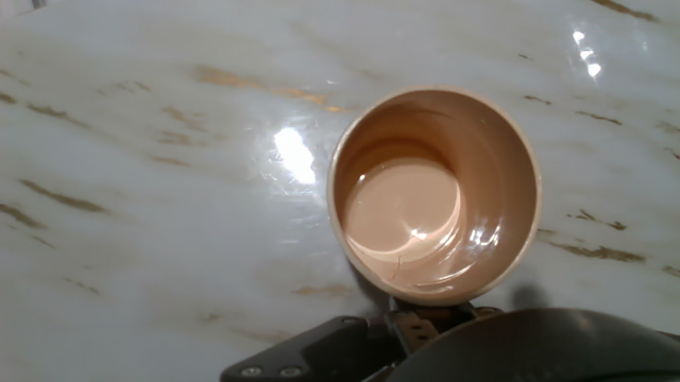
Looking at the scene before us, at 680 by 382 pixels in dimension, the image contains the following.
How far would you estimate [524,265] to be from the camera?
37.9 cm

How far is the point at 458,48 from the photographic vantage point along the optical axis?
1.270 feet

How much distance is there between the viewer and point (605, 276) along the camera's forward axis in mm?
380

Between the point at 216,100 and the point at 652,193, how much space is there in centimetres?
35.5

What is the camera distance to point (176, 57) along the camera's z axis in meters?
0.38

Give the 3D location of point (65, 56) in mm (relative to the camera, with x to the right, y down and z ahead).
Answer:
(-221, -107, 379)

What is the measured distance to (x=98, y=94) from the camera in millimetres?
377

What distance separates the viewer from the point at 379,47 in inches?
15.16

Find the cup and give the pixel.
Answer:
[435, 196]

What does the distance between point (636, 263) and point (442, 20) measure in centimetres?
24.7

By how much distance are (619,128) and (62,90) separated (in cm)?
44.3

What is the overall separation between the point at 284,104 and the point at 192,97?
7.2 centimetres

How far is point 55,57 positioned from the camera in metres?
0.38

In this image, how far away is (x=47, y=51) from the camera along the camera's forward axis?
0.38 meters

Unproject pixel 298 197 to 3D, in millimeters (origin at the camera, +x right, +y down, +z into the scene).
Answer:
(-38, 4, 376)
